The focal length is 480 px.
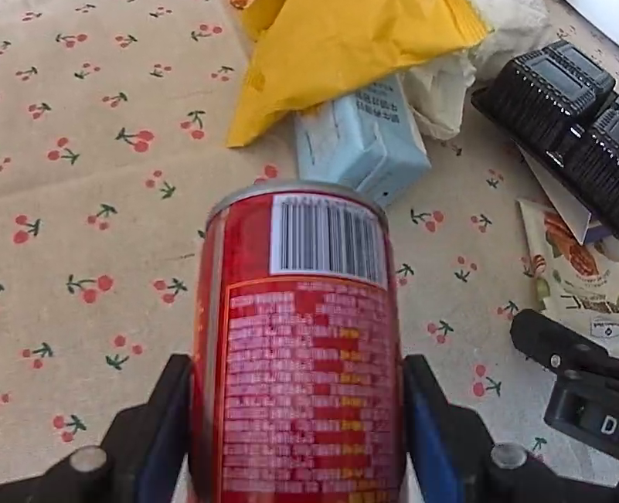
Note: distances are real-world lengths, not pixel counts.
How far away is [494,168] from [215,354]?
0.677 ft

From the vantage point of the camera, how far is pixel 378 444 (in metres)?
0.089

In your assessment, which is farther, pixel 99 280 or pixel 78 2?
pixel 78 2

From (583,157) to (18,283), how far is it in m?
0.261

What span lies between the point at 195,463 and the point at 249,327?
0.103 feet

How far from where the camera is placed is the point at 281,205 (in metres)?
0.104

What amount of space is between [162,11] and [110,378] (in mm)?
208

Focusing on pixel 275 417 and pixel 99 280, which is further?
pixel 99 280

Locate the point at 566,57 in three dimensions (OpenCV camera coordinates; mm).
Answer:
(154, -115, 236)

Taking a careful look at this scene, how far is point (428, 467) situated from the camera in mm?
84

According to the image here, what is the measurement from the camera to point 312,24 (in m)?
0.171

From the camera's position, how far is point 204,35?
24.3cm

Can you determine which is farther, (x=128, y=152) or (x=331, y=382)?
(x=128, y=152)

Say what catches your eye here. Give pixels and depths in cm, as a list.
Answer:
- red drink can (301, 374): 9.0 cm
- cherry-print tablecloth (8, 196): 17.6 cm

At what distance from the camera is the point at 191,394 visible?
0.331ft

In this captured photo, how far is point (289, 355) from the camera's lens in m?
0.092

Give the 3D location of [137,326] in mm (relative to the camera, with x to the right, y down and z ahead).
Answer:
(-64, 28, 168)

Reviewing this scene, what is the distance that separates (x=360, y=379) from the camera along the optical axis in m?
0.093
